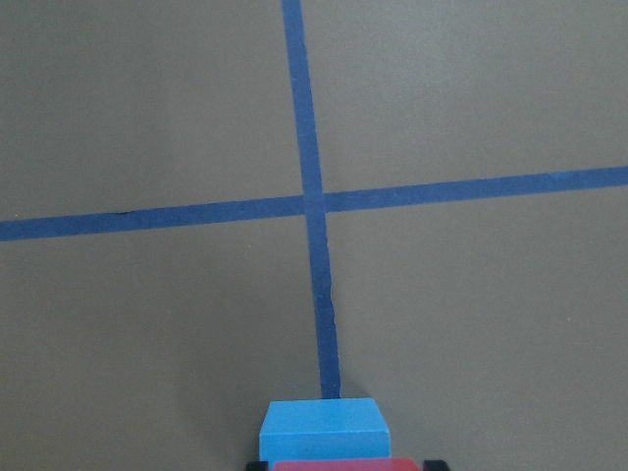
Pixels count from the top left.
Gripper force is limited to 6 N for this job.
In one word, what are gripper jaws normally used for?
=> Grasping
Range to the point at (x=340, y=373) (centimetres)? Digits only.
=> 22.1
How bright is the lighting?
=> Rather dim
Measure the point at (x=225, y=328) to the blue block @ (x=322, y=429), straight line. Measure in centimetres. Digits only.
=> 7.2
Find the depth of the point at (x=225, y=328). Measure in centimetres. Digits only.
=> 22.2
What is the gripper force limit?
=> 6 N
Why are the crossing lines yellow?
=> The crossing lines are blue, not yellow.
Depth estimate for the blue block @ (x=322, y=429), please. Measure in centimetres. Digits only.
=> 17.7
